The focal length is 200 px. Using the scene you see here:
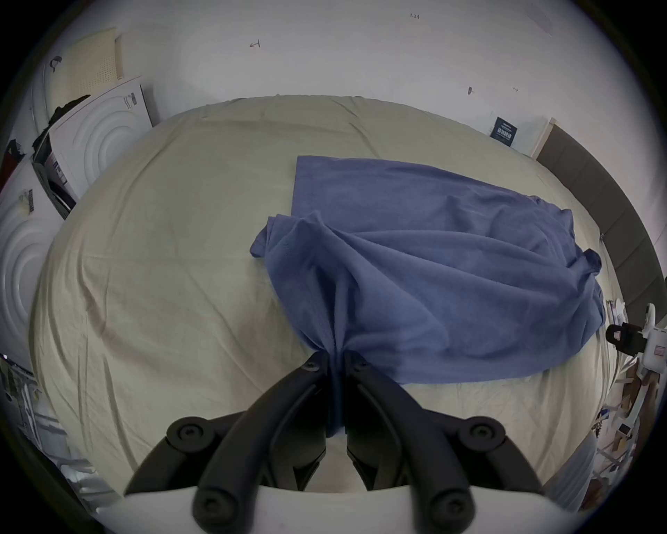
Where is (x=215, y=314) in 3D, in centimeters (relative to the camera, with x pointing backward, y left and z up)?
(-13.8, 9.5, -3.7)

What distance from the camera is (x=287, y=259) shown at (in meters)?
0.146

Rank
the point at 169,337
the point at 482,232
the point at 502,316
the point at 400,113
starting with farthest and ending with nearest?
the point at 400,113 → the point at 482,232 → the point at 502,316 → the point at 169,337

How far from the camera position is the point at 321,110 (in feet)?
1.482

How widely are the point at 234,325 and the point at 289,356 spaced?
49 mm

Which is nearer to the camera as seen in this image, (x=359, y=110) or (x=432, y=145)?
(x=432, y=145)

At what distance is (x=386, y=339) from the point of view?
0.130 metres

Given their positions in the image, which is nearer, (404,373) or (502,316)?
(404,373)

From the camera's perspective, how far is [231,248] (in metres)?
0.172

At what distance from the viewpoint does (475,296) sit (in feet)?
0.520

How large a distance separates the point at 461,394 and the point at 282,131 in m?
0.494

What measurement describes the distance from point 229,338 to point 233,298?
3.3cm

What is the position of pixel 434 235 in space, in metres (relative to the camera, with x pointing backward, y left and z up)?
(-0.183, -0.102, 0.033)

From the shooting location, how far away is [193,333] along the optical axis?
0.128 meters

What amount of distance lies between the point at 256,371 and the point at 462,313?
0.179 metres

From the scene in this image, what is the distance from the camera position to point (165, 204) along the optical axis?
20.9 centimetres

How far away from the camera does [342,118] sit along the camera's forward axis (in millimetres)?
404

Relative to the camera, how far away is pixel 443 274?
0.159m

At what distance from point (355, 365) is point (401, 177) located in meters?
0.243

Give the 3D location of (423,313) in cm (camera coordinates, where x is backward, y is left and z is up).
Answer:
(-14.2, -7.1, -3.5)

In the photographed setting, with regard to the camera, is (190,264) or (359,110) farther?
(359,110)

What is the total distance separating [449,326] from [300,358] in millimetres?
127

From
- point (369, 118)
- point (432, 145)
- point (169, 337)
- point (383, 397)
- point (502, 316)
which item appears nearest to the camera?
point (383, 397)
